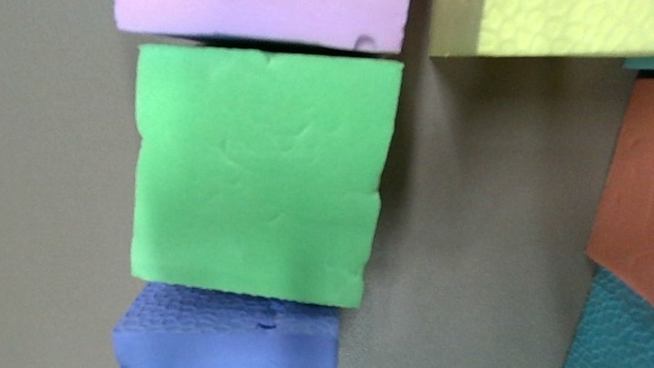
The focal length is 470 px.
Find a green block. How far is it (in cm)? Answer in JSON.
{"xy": [266, 145], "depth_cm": 11.0}
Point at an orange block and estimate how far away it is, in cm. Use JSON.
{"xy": [620, 245], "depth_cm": 14.6}
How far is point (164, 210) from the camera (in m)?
0.118
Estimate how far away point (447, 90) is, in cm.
15.2
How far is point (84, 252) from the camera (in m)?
0.191
